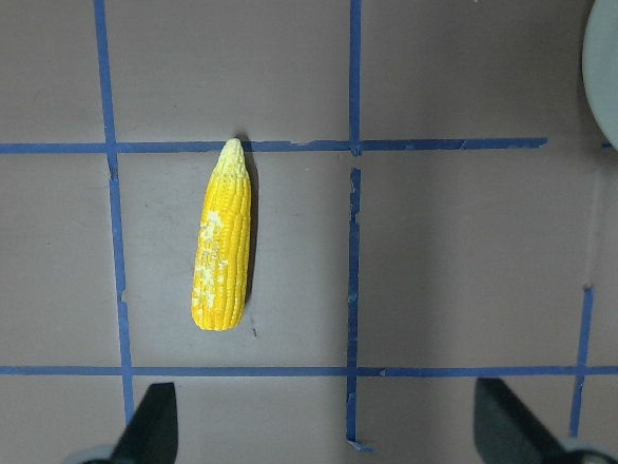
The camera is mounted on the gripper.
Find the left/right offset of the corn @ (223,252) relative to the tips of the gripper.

7.0 centimetres to the left

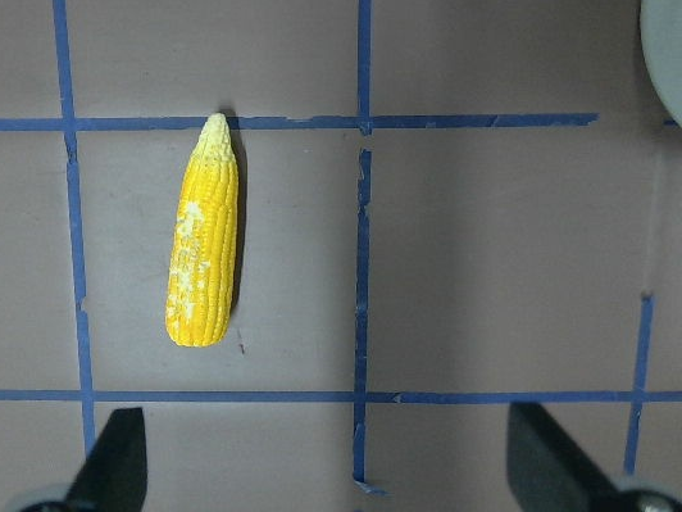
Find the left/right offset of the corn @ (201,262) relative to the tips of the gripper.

7.0 centimetres to the left

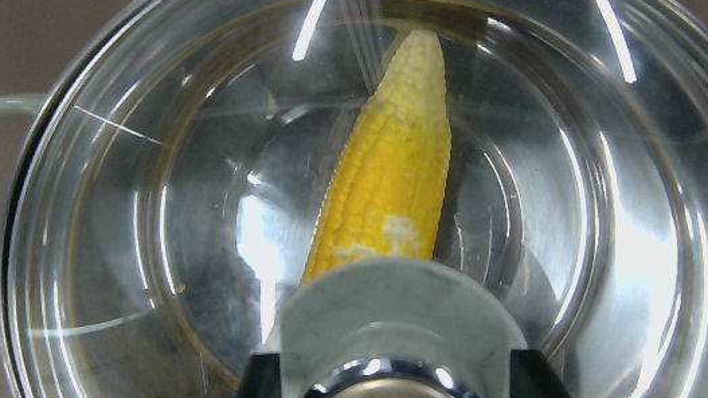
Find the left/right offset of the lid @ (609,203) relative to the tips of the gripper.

9.5 centimetres to the right

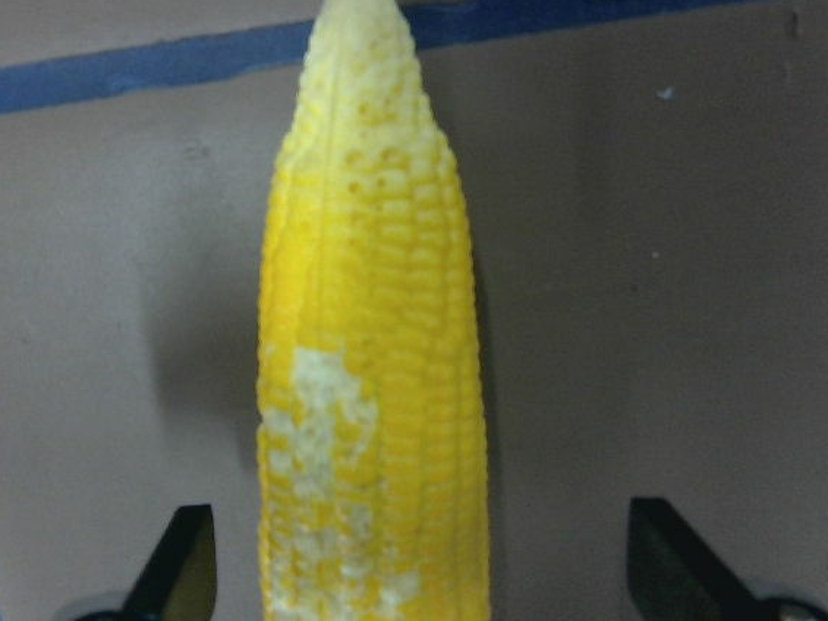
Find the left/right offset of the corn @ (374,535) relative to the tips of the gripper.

1.0 centimetres to the left

